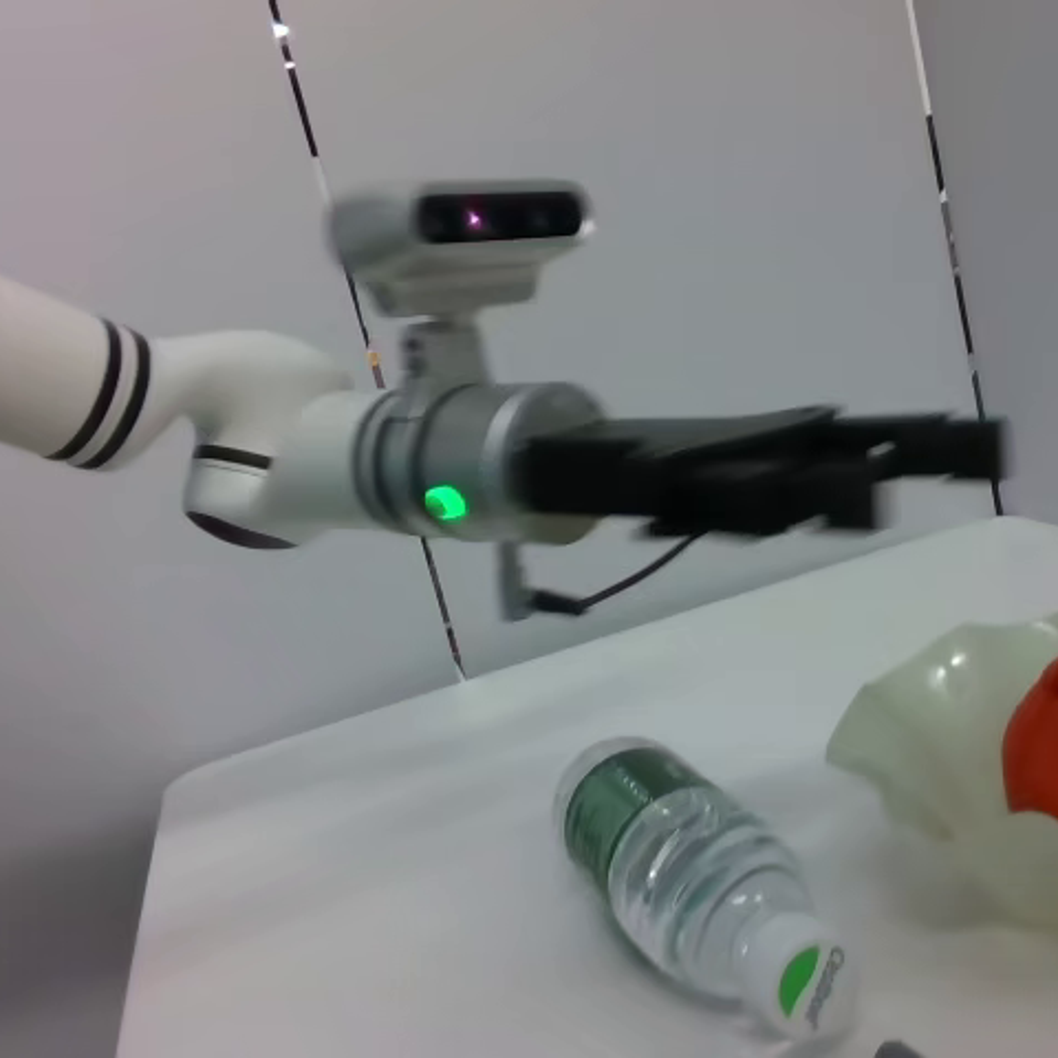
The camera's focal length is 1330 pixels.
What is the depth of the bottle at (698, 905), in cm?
45.1
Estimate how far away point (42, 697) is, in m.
0.816
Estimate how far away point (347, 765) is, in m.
0.765
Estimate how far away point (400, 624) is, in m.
0.878
